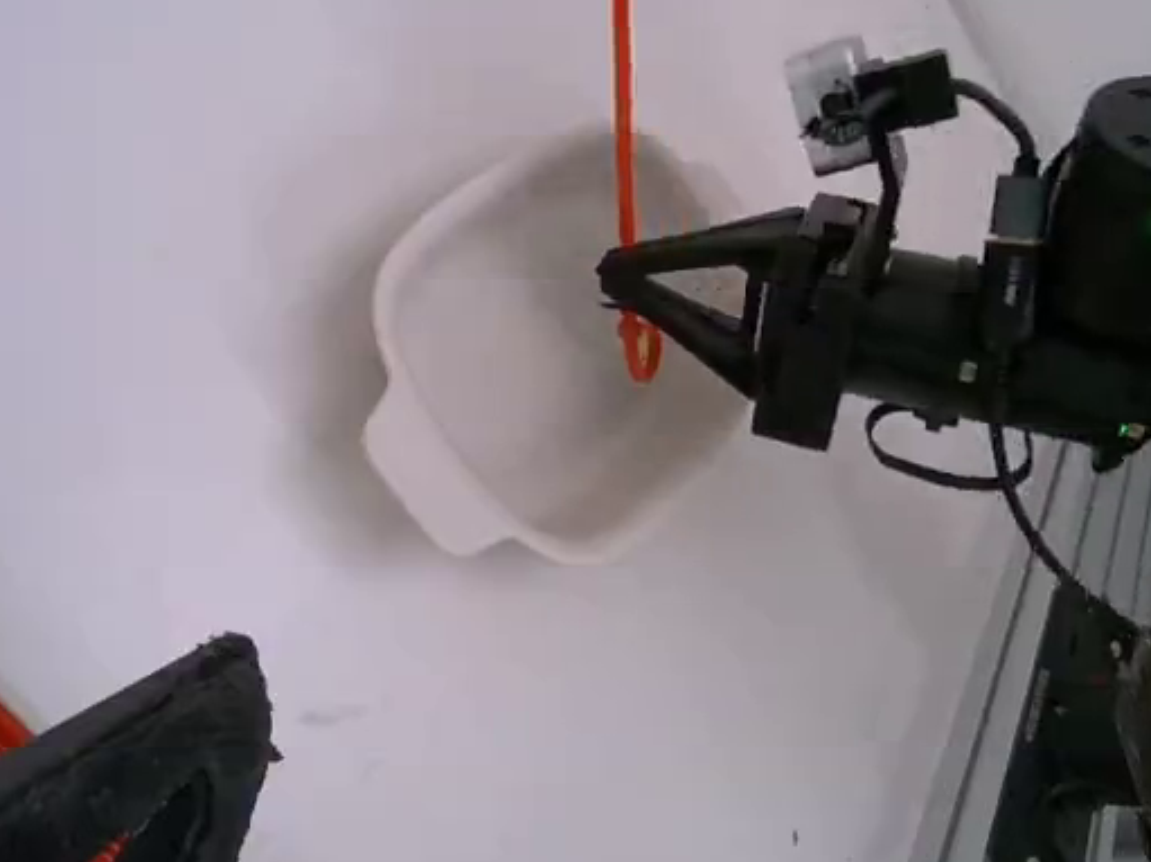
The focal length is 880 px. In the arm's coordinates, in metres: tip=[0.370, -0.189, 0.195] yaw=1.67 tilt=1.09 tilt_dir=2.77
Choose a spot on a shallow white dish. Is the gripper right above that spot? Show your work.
Shallow white dish: pixel (510, 428)
Where the gripper would land: (177, 746)
Offset right in the picture: about 0.096 m
Offset up in the picture: about 0.121 m
Picture right, in the arm's axes = (cos(yaw), sin(yaw)) = (cos(1.67), sin(1.67)) = (-0.099, 0.995)
Picture up, in the arm's axes = (-sin(yaw), cos(yaw)) = (-0.995, -0.099)
Move = offset right * picture right + offset up * picture up = 0.096 * (-0.099, 0.995) + 0.121 * (-0.995, -0.099) = (-0.130, 0.084) m
Goal = tip + move = (0.370, -0.189) + (-0.130, 0.084) = (0.240, -0.105) m
Length of the move = sqrt((-0.130)^2 + 0.084^2) = 0.155 m
Lined up (within 0.02 m)? 0.155 >= 0.02, so no
